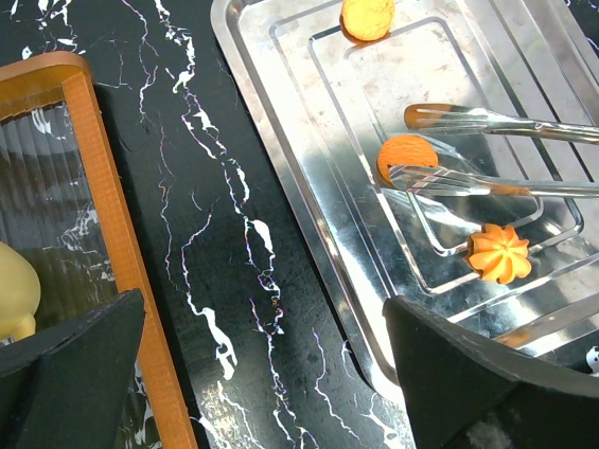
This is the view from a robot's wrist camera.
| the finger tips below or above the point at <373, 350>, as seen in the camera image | Above |
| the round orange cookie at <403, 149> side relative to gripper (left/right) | Right |
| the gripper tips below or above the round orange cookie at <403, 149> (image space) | Below |
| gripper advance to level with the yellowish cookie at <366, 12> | 26.9 centimeters |
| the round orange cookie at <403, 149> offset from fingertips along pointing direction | 17.2 centimeters |
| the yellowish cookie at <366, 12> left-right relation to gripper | Right |
